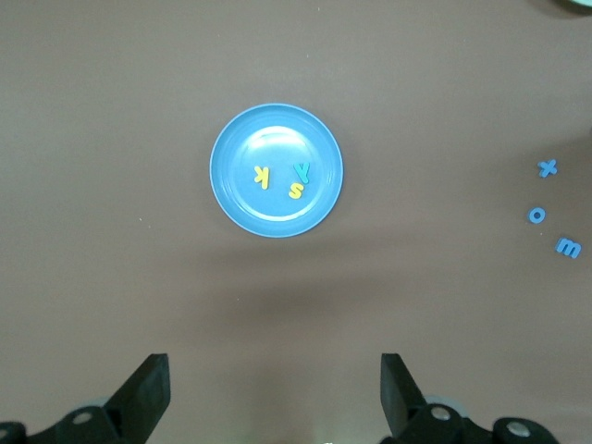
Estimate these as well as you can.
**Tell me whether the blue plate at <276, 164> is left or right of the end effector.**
Left.

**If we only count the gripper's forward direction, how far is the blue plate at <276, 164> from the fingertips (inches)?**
Approx. 15.6 inches.

